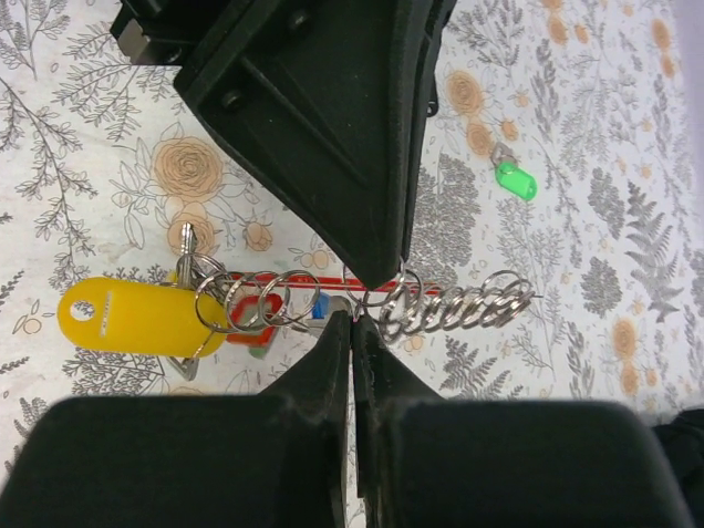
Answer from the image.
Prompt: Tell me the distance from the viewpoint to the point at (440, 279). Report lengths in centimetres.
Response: ~33.0 centimetres

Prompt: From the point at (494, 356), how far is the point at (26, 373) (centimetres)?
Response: ~30.6 centimetres

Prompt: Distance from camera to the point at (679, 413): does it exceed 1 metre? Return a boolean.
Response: false

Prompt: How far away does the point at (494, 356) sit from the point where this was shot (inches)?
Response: ~13.6 inches

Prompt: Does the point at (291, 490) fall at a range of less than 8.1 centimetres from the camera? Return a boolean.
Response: true

